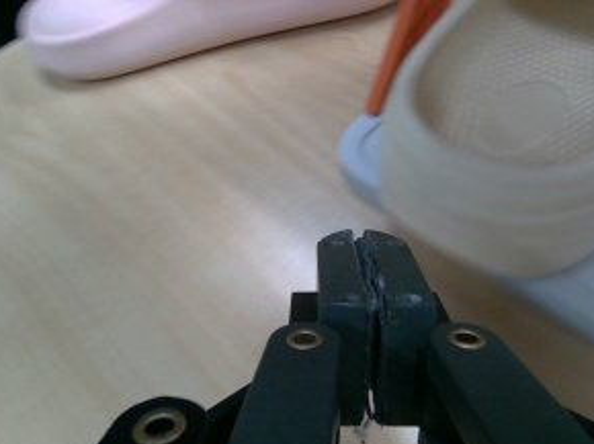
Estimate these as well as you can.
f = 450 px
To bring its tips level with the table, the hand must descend 5.6 centimeters.
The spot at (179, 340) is 0.0 centimeters above the table.
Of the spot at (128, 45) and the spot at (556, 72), the spot at (128, 45) is lower.
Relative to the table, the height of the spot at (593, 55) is 4.0 centimeters.
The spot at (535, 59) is 4.0 centimeters above the table.
